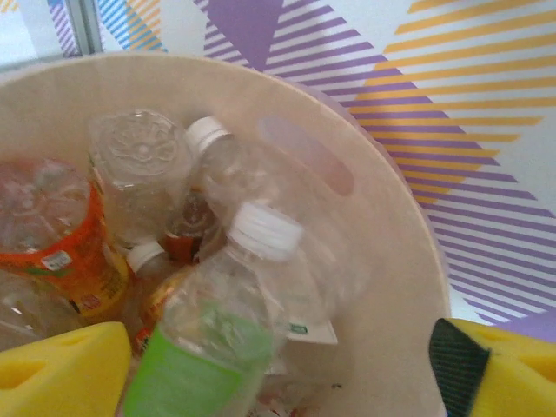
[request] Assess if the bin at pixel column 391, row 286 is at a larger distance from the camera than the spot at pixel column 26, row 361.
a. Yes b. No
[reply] a
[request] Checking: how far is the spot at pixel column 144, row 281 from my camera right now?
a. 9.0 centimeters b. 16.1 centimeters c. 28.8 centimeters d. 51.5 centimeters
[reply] c
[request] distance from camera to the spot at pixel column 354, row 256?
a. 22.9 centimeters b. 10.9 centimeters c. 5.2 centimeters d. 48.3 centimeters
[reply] a
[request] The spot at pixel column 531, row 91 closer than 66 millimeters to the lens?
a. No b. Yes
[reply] a
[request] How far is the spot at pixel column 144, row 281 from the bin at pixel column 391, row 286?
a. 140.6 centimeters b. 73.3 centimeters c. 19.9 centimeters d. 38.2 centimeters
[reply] c
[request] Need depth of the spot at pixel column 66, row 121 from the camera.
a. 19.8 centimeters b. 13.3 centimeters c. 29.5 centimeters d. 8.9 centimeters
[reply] a
